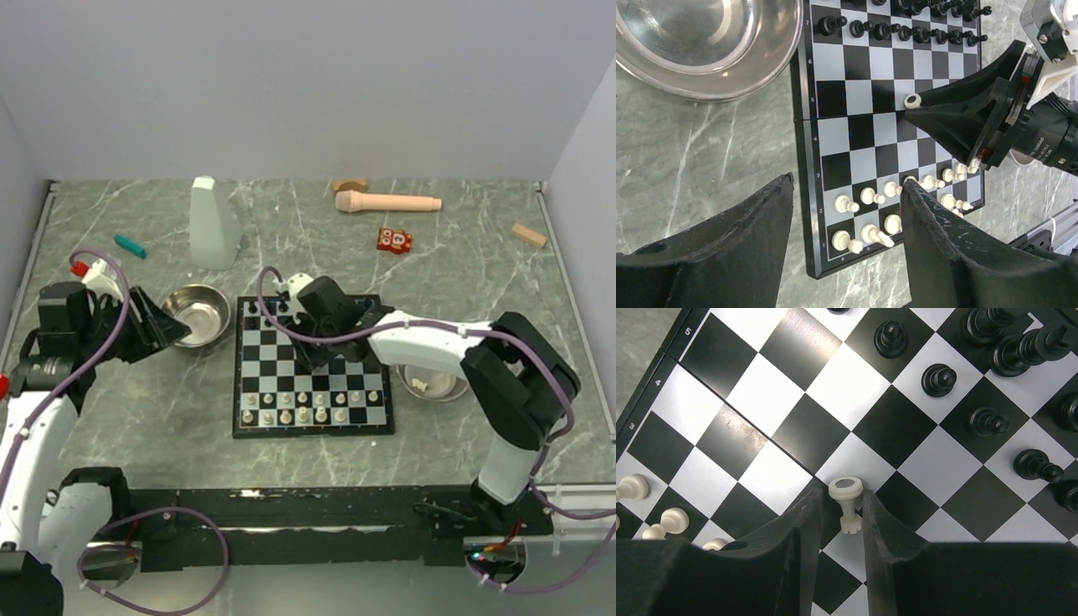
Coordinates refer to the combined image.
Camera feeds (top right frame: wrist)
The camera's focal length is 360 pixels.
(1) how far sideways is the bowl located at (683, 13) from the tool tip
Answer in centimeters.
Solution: 11.9 cm to the left
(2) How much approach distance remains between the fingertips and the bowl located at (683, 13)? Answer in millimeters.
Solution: 144 mm
